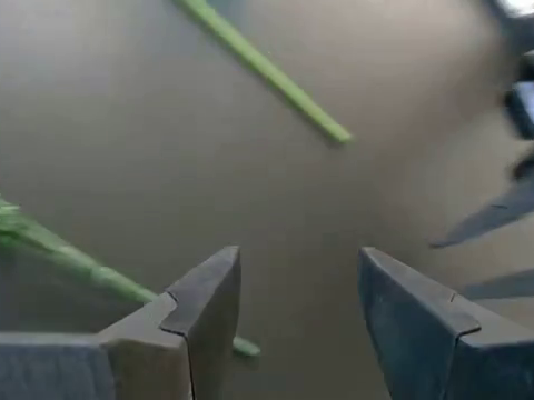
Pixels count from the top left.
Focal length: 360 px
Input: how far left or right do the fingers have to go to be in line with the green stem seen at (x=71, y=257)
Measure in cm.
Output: 8.9cm to the left
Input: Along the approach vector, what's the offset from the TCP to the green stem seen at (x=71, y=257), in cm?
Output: 3.0cm
